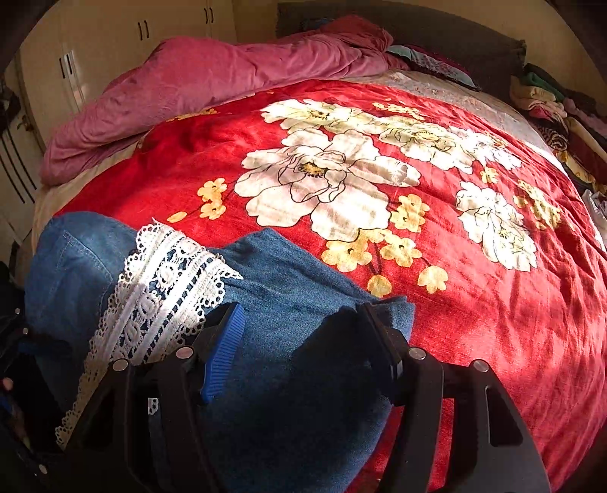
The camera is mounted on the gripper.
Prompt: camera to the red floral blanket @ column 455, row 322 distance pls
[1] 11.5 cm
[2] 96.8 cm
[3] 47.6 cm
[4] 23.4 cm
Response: [1] 11.5 cm

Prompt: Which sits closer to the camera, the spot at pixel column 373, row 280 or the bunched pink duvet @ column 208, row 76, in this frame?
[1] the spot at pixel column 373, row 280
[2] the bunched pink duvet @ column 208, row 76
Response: [1] the spot at pixel column 373, row 280

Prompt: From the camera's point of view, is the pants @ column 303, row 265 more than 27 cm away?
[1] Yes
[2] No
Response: [2] No

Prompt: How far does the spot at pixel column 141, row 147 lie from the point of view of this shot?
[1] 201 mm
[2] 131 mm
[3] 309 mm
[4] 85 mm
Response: [3] 309 mm

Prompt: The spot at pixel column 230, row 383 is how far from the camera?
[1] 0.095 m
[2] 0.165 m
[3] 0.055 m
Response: [1] 0.095 m

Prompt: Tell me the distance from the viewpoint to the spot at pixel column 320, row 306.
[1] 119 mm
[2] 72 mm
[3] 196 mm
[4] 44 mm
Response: [1] 119 mm

